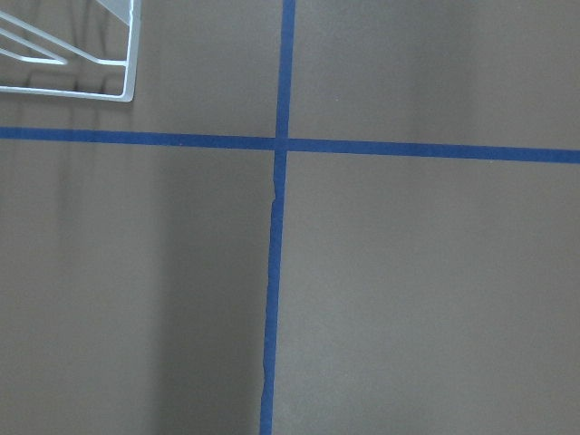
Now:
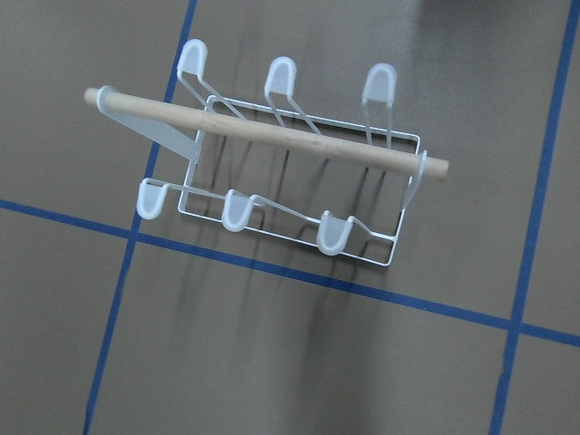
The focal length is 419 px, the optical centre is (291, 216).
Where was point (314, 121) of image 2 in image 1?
out of view
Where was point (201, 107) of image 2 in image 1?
out of view
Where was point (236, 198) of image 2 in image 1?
out of view
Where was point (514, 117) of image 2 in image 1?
out of view
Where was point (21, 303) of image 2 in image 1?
out of view
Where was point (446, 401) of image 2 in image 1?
[219, 245]
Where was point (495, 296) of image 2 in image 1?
[255, 113]
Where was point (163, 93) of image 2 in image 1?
out of view
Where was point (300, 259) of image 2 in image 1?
[33, 115]
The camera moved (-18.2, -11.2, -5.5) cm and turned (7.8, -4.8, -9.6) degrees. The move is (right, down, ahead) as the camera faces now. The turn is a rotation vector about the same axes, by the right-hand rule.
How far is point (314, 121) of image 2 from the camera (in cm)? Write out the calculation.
Same point in image 1: out of view, so can't triangulate
Depth ≈ 44.1 cm
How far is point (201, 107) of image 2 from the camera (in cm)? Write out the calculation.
Same point in image 1: out of view, so can't triangulate
Depth ≈ 46.8 cm
